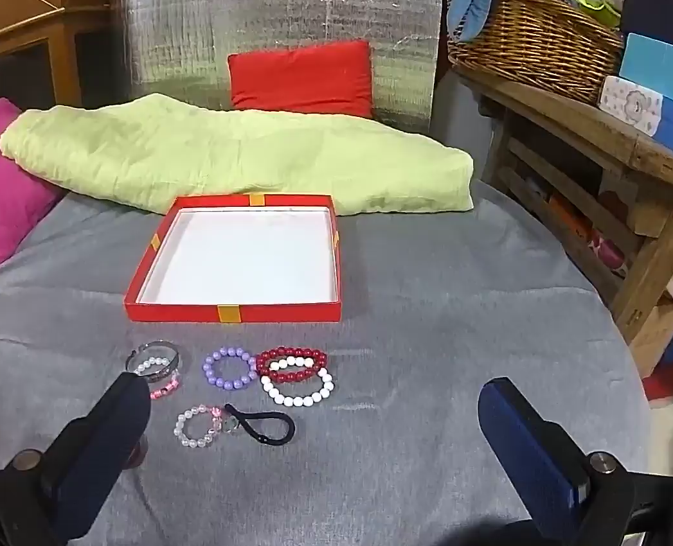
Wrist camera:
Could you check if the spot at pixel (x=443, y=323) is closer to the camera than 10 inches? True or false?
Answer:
False.
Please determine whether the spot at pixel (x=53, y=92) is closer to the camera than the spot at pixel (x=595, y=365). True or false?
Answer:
False.
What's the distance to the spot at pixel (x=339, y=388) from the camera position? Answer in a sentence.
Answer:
I'd estimate 15.1 inches.
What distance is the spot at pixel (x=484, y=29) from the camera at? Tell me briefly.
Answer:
27.0 inches.
